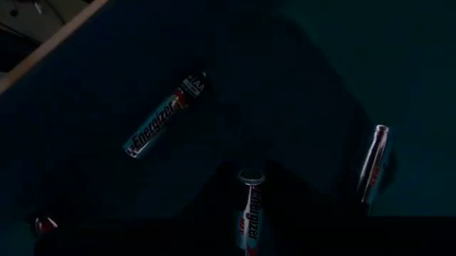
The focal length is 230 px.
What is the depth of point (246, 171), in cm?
9.4
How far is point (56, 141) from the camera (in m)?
0.103
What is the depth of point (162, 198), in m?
0.118
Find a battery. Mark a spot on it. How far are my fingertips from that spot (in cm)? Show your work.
Where the fingertips would meet: at (251, 170), depth ≈ 11.0 cm
Battery: at (194, 84), depth ≈ 10.7 cm
Ahead = object depth - fingertip depth = 10.7 - 11.0 = -0.3 cm
Right of the fingertips ≈ -2.7 cm
Down from the fingertips ≈ -4.0 cm
Straight-line distance = sqrt(ahead^2 + right^2 + down^2) = sqrt((-0.3)^2 + (-2.7)^2 + (-4.0)^2) = 4.8 cm
